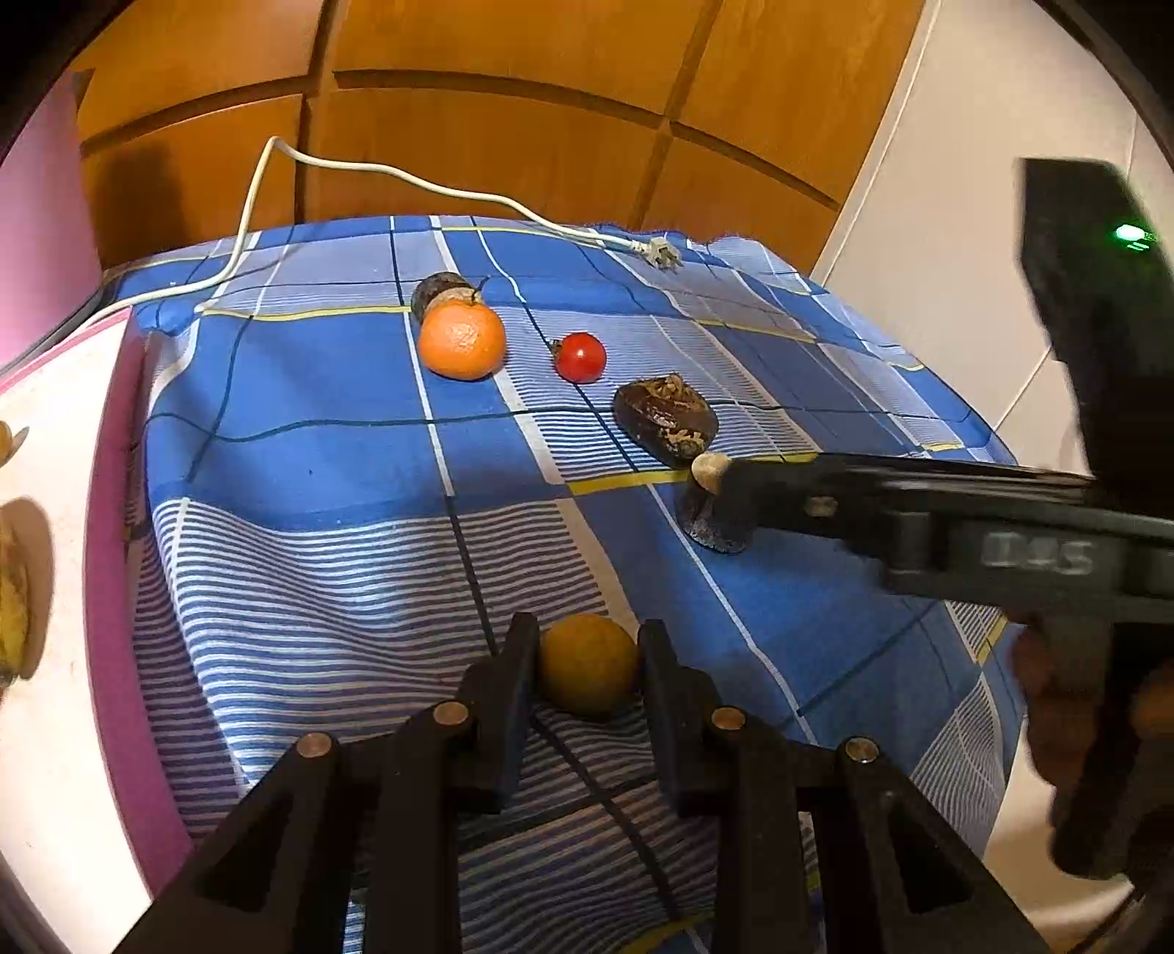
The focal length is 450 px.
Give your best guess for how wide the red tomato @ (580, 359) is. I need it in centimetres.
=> 2.6 cm.
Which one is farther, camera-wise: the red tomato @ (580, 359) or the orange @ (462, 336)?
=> The red tomato.
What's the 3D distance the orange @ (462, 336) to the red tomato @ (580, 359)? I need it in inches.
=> 2.3 in.
